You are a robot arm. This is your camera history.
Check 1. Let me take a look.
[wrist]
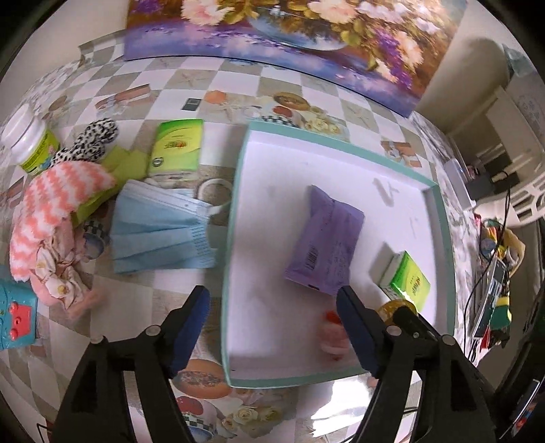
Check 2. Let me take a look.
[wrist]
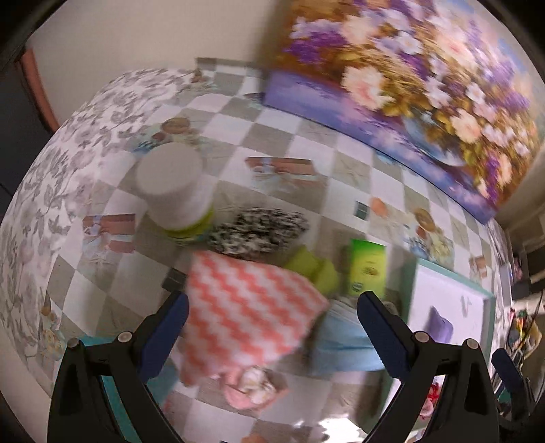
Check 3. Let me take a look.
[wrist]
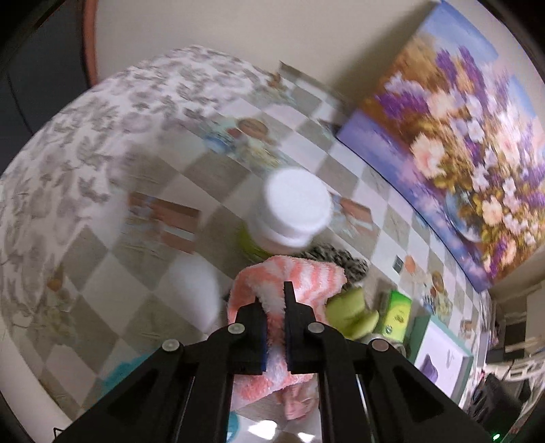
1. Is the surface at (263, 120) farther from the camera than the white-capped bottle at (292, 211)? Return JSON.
{"value": true}
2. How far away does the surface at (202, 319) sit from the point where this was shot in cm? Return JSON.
{"value_cm": 18.5}
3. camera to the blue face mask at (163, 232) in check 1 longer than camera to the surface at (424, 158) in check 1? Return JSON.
{"value": false}
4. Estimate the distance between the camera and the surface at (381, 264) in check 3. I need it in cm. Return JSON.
{"value_cm": 27.3}
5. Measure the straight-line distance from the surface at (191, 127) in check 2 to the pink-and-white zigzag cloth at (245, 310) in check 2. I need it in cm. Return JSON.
{"value_cm": 28.0}
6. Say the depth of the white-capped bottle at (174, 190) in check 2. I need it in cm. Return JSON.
{"value_cm": 12.5}
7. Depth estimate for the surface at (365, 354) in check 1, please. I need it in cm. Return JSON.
{"value_cm": 7.0}
